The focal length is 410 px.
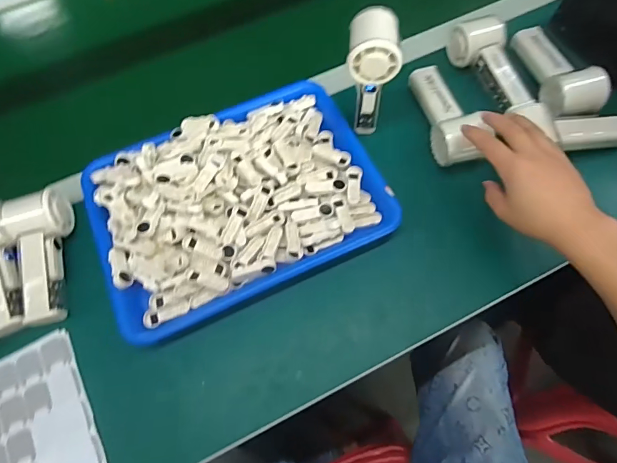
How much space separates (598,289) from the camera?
366 mm

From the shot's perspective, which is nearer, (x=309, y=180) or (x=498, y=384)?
(x=309, y=180)

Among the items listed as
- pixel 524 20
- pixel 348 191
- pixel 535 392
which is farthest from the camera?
pixel 535 392

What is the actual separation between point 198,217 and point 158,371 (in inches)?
6.80

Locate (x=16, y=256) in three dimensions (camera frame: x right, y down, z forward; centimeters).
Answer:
(-33.8, 2.9, 47.5)

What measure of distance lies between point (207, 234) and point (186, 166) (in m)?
0.085

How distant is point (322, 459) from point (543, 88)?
0.673 metres

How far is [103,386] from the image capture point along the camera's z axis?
0.430 metres

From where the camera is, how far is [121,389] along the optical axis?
0.425 m

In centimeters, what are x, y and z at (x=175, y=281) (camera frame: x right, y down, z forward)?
(-14.8, 5.5, 45.6)

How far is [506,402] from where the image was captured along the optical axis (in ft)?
1.954

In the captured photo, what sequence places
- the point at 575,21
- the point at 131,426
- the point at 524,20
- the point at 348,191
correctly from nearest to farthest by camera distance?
the point at 131,426, the point at 348,191, the point at 575,21, the point at 524,20

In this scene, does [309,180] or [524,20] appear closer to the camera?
[309,180]

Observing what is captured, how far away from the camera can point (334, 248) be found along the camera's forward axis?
1.547ft

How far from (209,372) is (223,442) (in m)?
0.068

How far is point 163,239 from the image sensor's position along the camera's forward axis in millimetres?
464

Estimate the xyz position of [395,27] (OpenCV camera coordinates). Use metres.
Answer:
(0.094, -0.220, 0.443)

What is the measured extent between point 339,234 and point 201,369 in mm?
211

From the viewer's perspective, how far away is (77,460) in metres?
0.403

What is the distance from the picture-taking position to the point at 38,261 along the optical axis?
460mm

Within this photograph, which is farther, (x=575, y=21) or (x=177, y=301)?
(x=575, y=21)

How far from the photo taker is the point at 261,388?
1.403 feet

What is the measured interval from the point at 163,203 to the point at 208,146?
0.090 m
